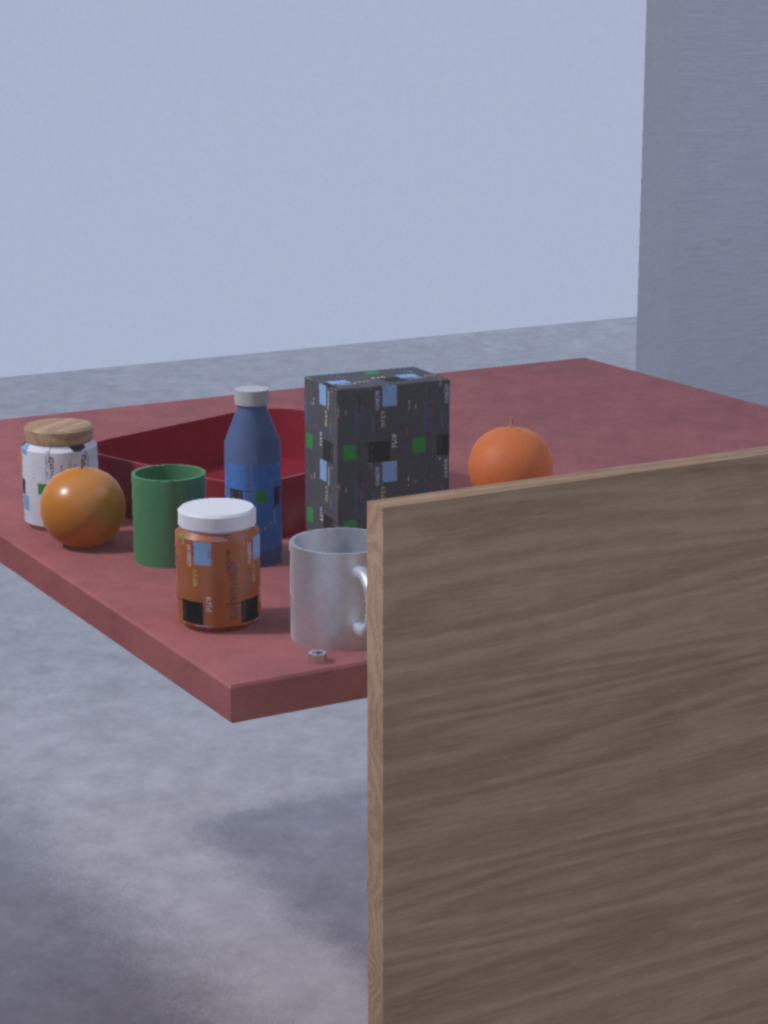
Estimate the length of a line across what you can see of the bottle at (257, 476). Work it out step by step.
Real span ≈ 4.8 cm
Edges: (225, 477), (280, 476)
Apparent span = √((280 - 225)² + (477 - 476)²) = 55 px
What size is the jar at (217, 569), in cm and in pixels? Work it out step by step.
Real span ≈ 10.8 cm
Edges: (216, 498), (219, 631)
Apparent span = √((219 - 216)² + (631 - 498)²) = 133 px
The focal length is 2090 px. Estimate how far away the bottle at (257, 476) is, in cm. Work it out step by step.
Depth = focal length · real span / apparent span = 2090 · 4.8 / 55 = 182.4 cm
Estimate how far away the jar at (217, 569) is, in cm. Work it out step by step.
Depth = focal length · real span / apparent span = 2090 · 10.8 / 133 = 169.7 cm
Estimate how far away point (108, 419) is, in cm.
247.2
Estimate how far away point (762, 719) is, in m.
1.480
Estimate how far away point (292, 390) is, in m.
2.644
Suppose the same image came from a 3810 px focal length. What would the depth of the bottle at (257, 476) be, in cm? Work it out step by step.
Depth = focal length · real span / apparent span = 3810 · 4.8 / 55 = 332.5 cm
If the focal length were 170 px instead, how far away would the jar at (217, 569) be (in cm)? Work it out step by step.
Depth = focal length · real span / apparent span = 170 · 10.8 / 133 = 13.8 cm
